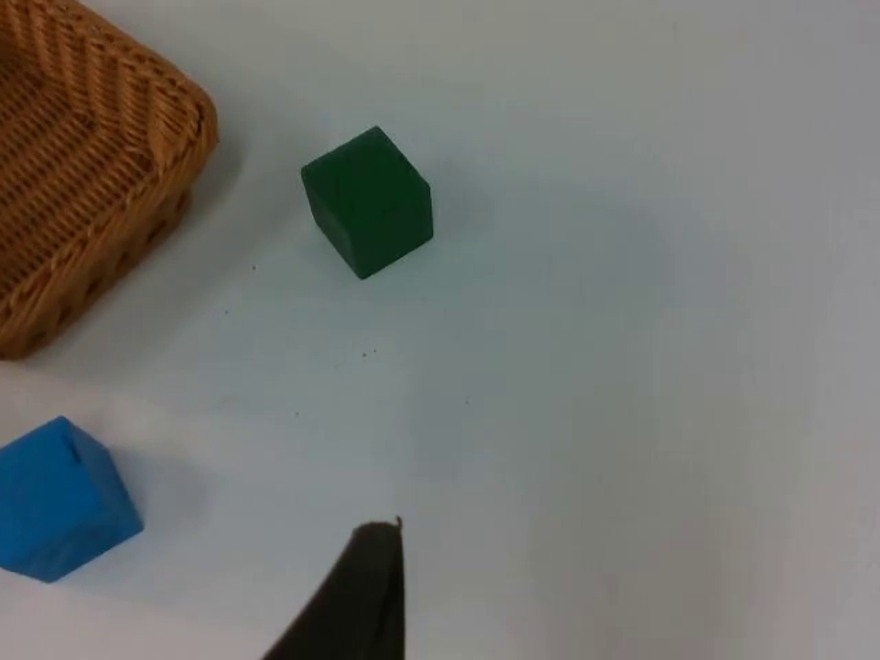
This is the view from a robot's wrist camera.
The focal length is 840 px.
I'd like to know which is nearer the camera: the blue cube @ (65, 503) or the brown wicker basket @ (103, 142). In the depth comparison of the blue cube @ (65, 503) and the brown wicker basket @ (103, 142), the closer one is the blue cube.
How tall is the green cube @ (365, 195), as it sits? The green cube @ (365, 195) rises 1.9 in from the work surface.
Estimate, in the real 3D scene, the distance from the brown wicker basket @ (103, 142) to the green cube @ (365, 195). The distance of the brown wicker basket @ (103, 142) from the green cube @ (365, 195) is about 6.9 in.
